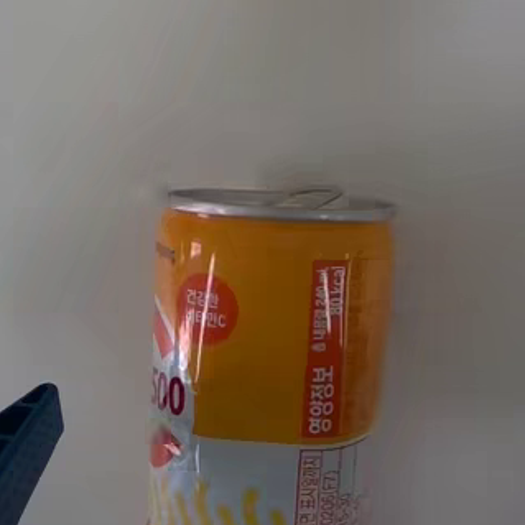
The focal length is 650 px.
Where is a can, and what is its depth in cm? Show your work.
Pixel: (275, 455)
Endpoints: (150, 458), (356, 465)
Apparent span = sqrt((356 - 150)^2 + (465 - 458)^2) = 206 px
Real span: about 4.3 cm
Depth = focal length * real span / apparent span = 650 * 4.3 / 206 = 13.6 cm
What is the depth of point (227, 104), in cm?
17.0
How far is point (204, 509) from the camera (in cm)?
12.6
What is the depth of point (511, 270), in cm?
16.5
